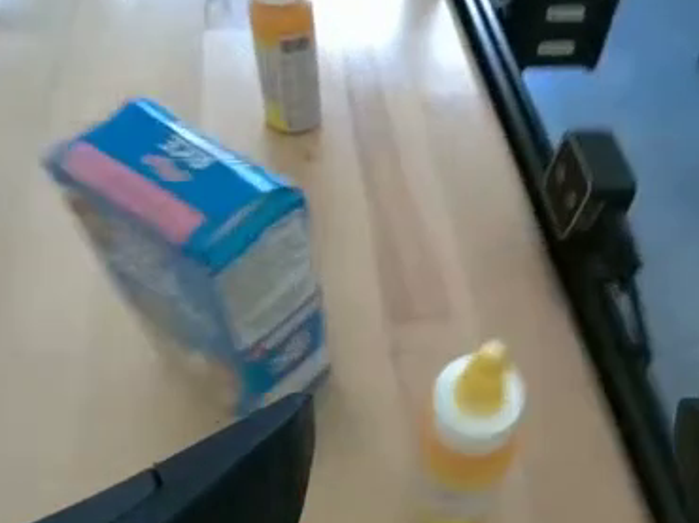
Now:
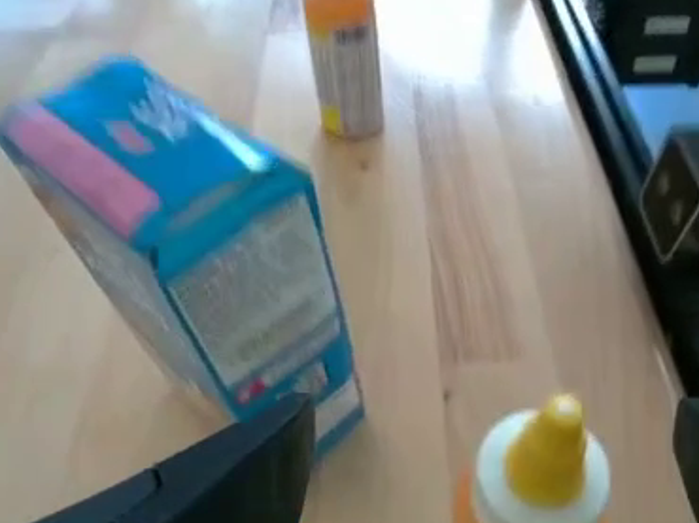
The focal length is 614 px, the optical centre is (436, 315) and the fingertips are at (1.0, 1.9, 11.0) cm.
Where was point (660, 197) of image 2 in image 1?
[558, 185]
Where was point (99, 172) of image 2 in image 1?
[150, 197]
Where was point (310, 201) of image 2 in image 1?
[302, 211]
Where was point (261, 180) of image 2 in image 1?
[270, 200]
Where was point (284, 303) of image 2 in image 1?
[281, 288]
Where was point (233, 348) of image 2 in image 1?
[246, 324]
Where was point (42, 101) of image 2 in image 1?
[86, 138]
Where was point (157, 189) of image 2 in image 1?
[201, 211]
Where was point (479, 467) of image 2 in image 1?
[436, 397]
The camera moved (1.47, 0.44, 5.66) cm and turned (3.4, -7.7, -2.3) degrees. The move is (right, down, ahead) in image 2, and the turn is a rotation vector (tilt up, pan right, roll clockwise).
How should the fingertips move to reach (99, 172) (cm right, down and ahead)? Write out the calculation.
Match in image 1: (150, 197)
Lens distortion: small
Corrected for the turn = (150, 197) rotated by (-3.4, 7.7, 2.3) degrees = (251, 230)
Parallax in x = 251 - 99 = 152 px
Pixels from centre = 251 - 436 = -185 px
Depth = (focal length * move right - pixels from centre * move ahead) / parallax = (614 * 1.47 - (-185) * 5.66) / 152 = (902.58 - (-1047.1)) / 152 = 1949.68 / 152 = 12.8 cm
Right of the camera = (x - centre x) * depth / focal length = (99 - 436) * 12.8 / 614 = -7.0 cm
Down from the camera = (y - centre y) * depth / focal length = (172 - 315) * 12.8 / 614 = -3.0 cm
Offset = (right, down, depth) - fingertips = (-7.0, -3.0, 12.8) - (1.0, 1.9, 11.0) = (-8.0, -4.9, 1.8) cm
Would the fingertips close on that exact spot? no
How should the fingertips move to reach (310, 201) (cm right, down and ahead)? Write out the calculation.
Match in image 1: (302, 211)
Lens distortion: small
Corrected for the turn = (302, 211) rotated by (-3.4, 7.7, 2.3) degrees = (391, 246)
Parallax in x = 391 - 310 = 81 px
Pixels from centre = 391 - 436 = -45 px
Depth = (focal length * move right - pixels from centre * move ahead) / parallax = (614 * 1.47 - (-45) * 5.66) / 81 = (902.58 - (-254.7)) / 81 = 1157.28 / 81 = 14.3 cm
Right of the camera = (x - centre x) * depth / focal length = (310 - 436) * 14.3 / 614 = -2.9 cm
Down from the camera = (y - centre y) * depth / focal length = (201 - 315) * 14.3 / 614 = -2.7 cm
Offset = (right, down, depth) - fingertips = (-2.9, -2.7, 14.3) - (1.0, 1.9, 11.0) = (-3.9, -4.6, 3.3) cm
Would the fingertips close on that exact spot? no
